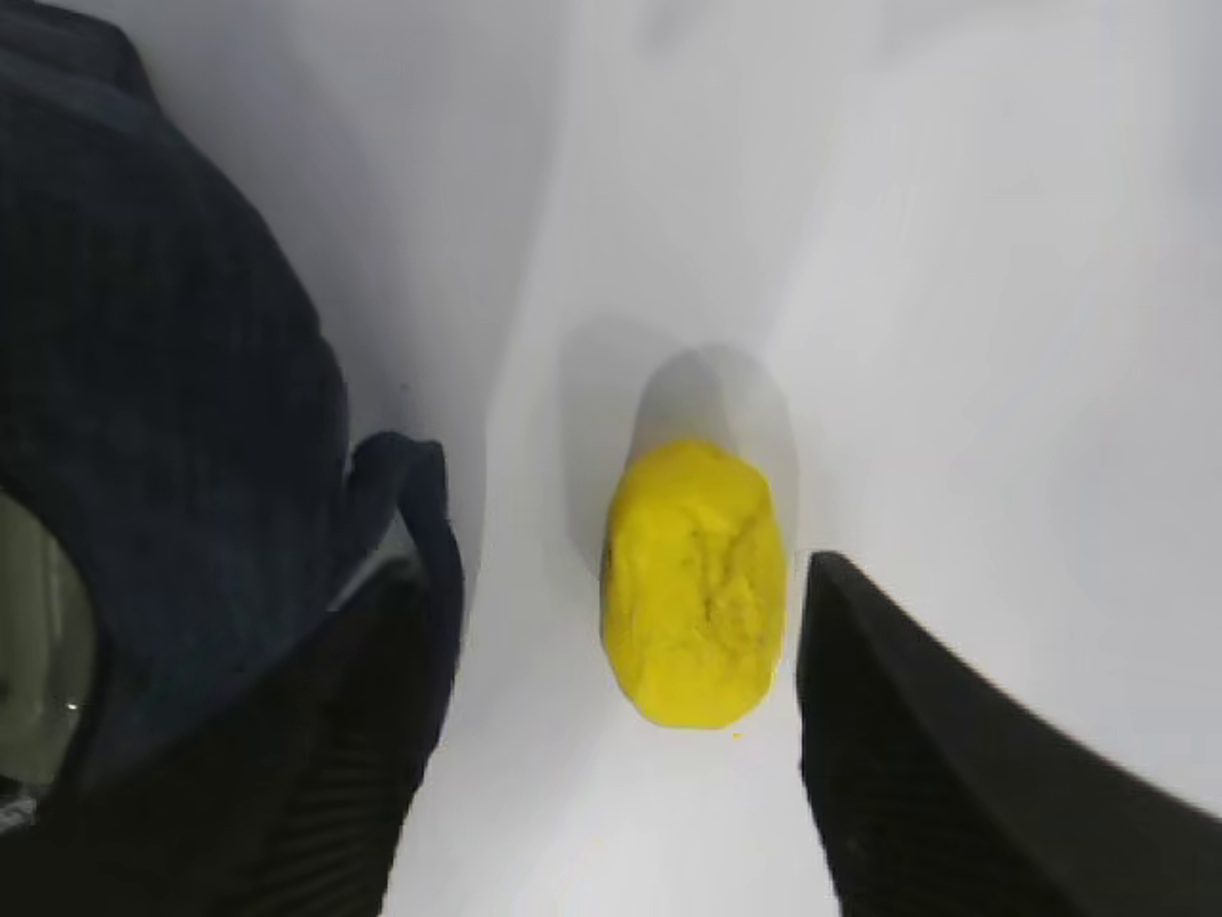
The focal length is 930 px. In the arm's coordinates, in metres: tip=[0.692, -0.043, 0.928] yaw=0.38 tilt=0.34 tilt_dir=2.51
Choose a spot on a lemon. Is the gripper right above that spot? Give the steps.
Lemon: at (697, 577)
Where the gripper would land: (683, 462)
Gap right in the picture ≈ 0.005 m
Gap up in the picture ≈ -0.025 m
Picture right, in the arm's axes = (cos(yaw), sin(yaw)) = (cos(0.38), sin(0.38)) = (0.929, 0.371)
Picture up, in the arm's axes = (-sin(yaw), cos(yaw)) = (-0.371, 0.929)
Move = gap right · picture right + gap up · picture up = 0.005 · (0.929, 0.371) + (-0.025) · (-0.371, 0.929) = (0.014, -0.021) m
Goal = tip + move = (0.692, -0.043) + (0.014, -0.021) = (0.706, -0.064) m
Length of the move = √(0.014² + (-0.021)²) = 0.025 m
Lined up (within 0.02 m)? 0.025 ≥ 0.02, so no
